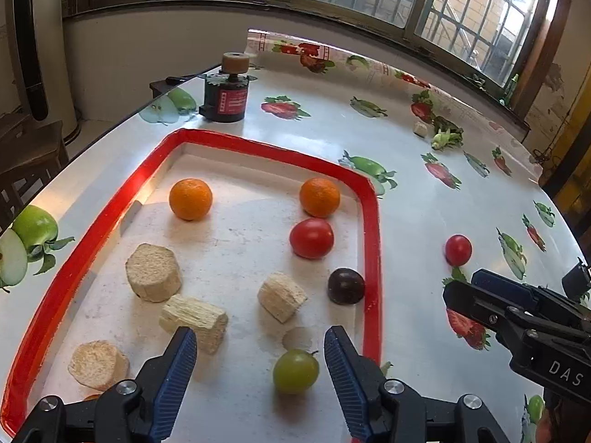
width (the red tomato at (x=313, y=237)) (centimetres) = 3.4
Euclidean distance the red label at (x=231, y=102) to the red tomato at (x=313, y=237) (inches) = 8.8
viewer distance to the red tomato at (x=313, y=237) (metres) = 0.205
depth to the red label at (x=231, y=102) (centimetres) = 31.5
